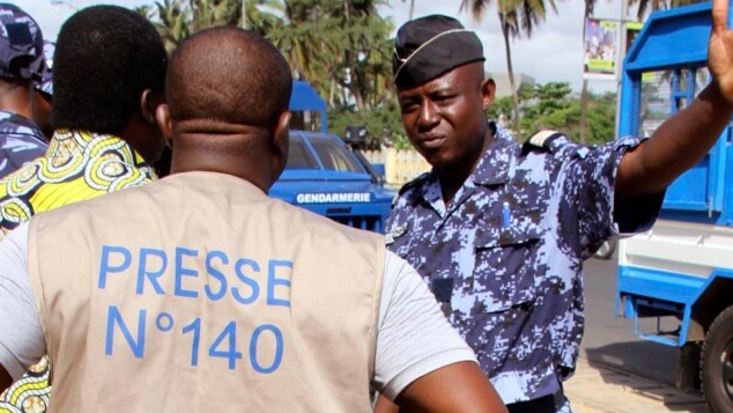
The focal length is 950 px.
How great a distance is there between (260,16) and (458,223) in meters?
44.8

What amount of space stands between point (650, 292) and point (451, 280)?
4.49 metres

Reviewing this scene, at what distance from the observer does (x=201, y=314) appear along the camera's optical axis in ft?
4.26

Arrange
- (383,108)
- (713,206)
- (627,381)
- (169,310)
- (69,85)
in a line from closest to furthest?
(169,310), (69,85), (713,206), (627,381), (383,108)

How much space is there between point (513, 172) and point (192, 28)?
49.2 m

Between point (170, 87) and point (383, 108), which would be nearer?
point (170, 87)

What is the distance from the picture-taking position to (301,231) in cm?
137

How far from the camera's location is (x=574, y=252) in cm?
239

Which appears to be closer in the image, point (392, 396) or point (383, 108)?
point (392, 396)

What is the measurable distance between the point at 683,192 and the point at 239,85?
5314mm

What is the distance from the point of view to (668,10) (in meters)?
6.18

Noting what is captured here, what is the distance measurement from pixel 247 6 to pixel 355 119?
822 cm

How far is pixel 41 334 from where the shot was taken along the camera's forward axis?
134cm

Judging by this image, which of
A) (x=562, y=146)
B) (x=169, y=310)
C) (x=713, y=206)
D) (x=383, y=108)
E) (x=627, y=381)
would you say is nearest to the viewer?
(x=169, y=310)

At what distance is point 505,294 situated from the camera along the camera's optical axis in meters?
2.39

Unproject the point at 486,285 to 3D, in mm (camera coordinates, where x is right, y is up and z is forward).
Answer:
(301, -198, 2405)

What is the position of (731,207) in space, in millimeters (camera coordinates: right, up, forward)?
(2222, -7, 5882)

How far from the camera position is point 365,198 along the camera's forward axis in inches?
351

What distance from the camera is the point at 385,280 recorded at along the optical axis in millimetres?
1367

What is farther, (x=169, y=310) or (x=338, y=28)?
(x=338, y=28)

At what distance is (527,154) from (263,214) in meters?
1.26

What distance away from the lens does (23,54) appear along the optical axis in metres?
2.51

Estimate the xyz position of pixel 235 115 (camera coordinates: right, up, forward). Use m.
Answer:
(-0.20, 0.14, 1.43)
